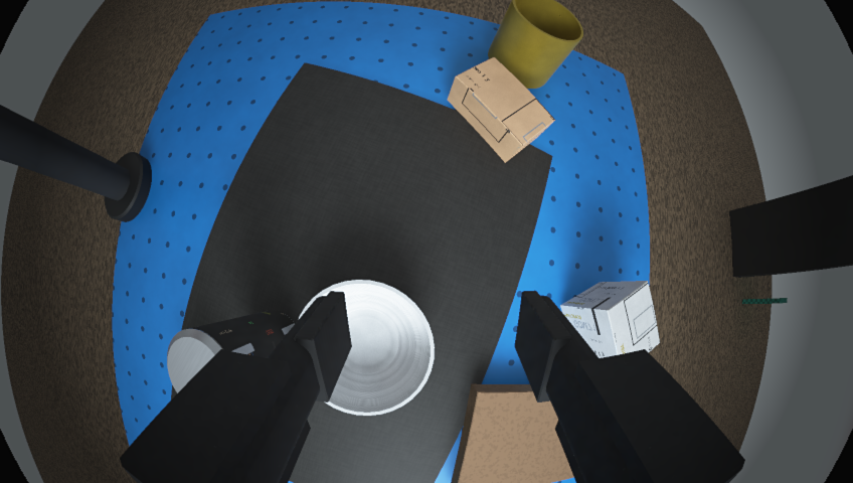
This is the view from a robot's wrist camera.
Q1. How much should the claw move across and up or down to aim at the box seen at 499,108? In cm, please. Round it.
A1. 6 to the right / 12 up

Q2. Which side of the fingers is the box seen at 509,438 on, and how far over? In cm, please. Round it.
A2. 8 to the right

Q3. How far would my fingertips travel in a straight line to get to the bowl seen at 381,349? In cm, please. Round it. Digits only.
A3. 17

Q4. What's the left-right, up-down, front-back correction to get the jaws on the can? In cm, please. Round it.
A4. 12 to the left / 3 down / 2 forward

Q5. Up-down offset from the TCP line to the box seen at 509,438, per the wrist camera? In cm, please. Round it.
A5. 19 down

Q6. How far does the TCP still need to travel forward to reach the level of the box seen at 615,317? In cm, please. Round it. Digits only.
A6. 9

